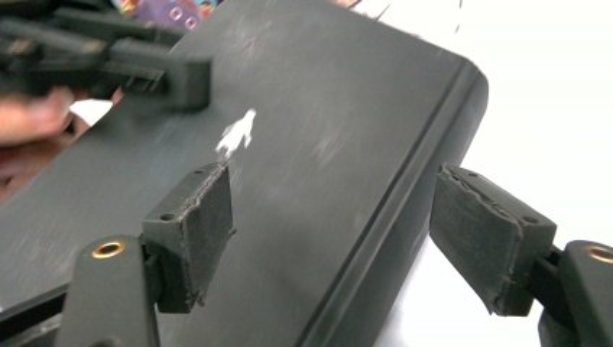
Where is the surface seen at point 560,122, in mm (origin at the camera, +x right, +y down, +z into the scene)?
(142, -29, 174)

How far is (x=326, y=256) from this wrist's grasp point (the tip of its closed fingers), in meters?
0.026

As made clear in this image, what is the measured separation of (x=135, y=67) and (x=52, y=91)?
0.133 feet

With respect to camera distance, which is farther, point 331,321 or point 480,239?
point 331,321

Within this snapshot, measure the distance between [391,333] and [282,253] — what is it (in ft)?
0.221

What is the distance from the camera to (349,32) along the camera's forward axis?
0.533 ft

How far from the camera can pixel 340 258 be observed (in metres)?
0.118

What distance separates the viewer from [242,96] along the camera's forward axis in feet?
0.510

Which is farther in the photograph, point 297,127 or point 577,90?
point 577,90

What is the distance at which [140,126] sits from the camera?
156mm

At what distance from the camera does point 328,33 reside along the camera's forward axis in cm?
16.4

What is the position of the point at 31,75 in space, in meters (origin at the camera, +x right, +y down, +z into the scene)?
(-0.115, -0.041, 0.131)

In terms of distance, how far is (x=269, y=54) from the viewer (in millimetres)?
163

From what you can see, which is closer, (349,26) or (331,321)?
(331,321)

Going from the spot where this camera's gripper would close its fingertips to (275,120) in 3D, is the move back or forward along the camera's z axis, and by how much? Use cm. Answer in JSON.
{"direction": "forward", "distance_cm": 3.5}

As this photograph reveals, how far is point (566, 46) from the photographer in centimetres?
20.7

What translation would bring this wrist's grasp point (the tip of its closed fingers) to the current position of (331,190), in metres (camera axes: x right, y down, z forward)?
(0.002, 0.000, 0.017)

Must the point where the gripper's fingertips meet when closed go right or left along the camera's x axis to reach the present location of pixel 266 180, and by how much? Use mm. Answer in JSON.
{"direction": "left", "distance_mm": 26}

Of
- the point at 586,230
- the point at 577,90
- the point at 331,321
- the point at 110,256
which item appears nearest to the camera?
the point at 110,256

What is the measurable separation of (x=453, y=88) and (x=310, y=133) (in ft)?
0.224

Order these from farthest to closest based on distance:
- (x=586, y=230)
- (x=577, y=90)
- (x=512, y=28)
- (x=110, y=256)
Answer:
(x=512, y=28) > (x=577, y=90) > (x=586, y=230) > (x=110, y=256)

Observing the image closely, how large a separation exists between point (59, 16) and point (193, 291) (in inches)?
6.35

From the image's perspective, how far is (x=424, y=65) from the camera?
0.149m

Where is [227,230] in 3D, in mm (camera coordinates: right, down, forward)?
(-23, 17, 94)

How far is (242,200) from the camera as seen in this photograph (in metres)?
0.134

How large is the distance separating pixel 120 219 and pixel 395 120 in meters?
0.129

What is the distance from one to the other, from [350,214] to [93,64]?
0.418 feet
